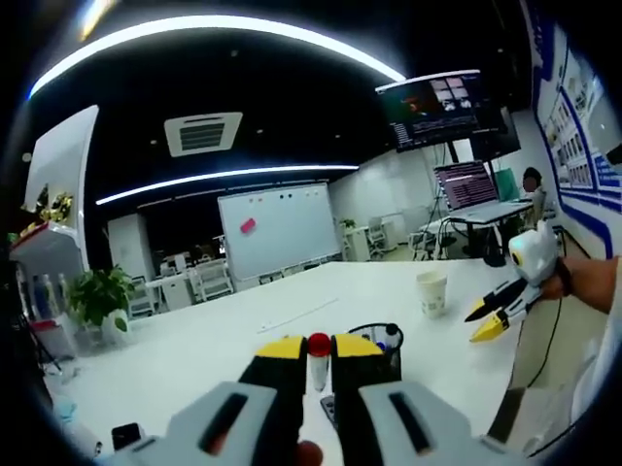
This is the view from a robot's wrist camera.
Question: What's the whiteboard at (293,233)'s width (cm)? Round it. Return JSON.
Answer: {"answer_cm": 59}

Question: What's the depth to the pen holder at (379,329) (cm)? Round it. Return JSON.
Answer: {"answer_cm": 27}

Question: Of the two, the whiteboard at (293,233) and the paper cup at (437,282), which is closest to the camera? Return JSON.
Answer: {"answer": "paper cup"}

